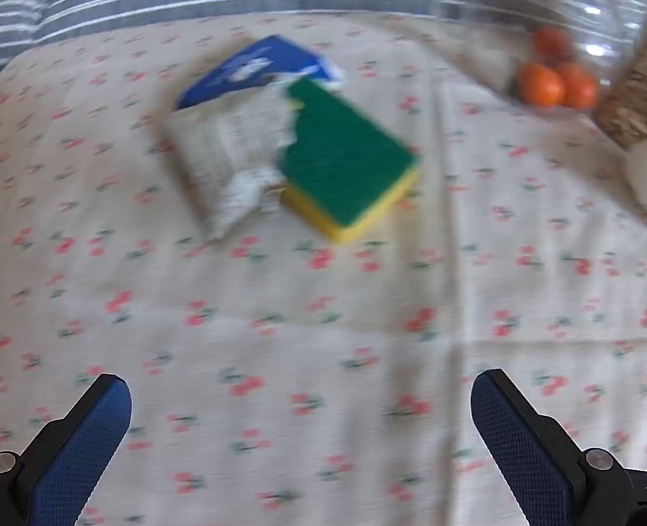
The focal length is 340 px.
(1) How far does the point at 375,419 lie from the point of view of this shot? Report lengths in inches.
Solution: Roughly 6.7 in
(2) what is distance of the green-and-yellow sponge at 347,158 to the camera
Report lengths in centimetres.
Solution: Roughly 19.0 cm
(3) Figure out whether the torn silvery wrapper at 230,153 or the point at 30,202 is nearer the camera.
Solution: The torn silvery wrapper at 230,153
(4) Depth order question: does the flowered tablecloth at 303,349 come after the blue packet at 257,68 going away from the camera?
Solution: No
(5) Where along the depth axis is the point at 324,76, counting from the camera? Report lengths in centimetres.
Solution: Roughly 24.1 cm
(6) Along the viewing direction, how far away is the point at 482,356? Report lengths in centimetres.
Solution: Roughly 18.0 cm
